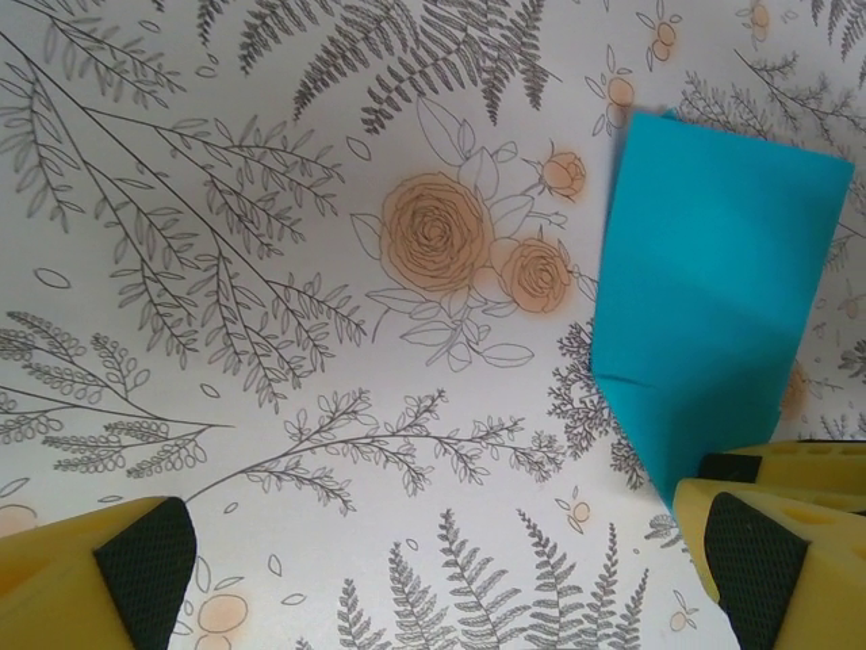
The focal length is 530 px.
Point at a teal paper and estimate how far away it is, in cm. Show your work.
Location: (723, 220)
Edge pixels: (654, 482), (744, 137)
Size in the image = √((744 - 654)² + (482 - 137)²) = 357 px
True size ≈ 14.8 cm
Distance from the camera = focal length · true size / size in the image = 530 · 14.8 / 357 = 22.0 cm
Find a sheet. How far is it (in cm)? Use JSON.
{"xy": [302, 233], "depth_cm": 15.7}
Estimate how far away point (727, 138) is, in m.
0.217
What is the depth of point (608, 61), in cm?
20.3
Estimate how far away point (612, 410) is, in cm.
20.3
